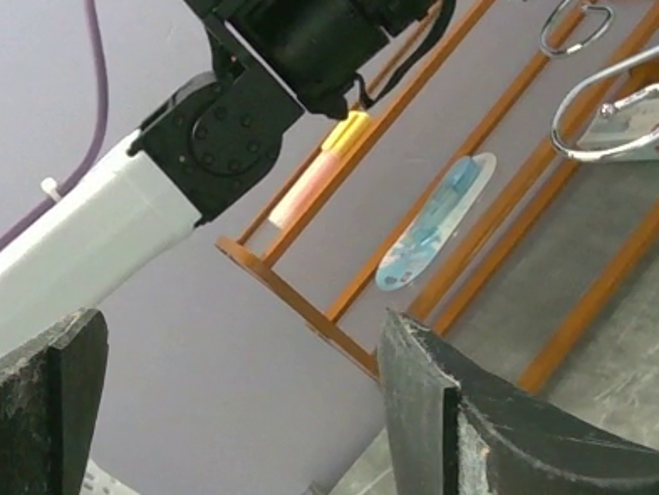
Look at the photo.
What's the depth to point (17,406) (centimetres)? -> 9.6 cm
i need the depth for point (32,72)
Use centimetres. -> 66.3 cm
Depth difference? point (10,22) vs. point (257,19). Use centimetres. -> 28.1 cm
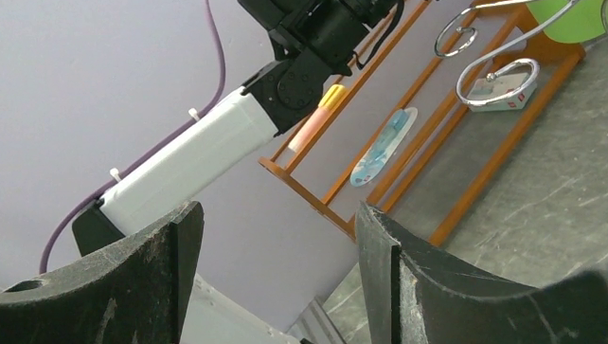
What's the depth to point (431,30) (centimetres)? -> 78.1 cm
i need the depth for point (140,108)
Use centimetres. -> 67.7 cm
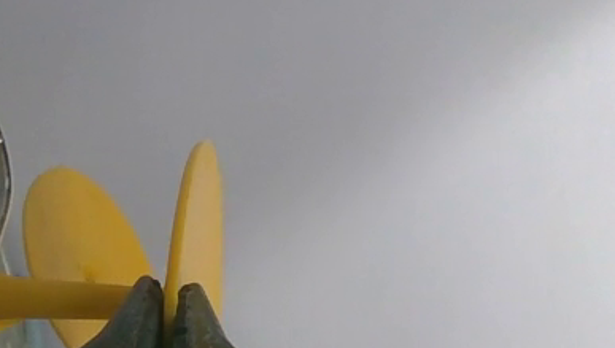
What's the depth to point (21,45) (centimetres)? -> 79.2 cm
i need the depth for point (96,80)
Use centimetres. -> 79.0 cm
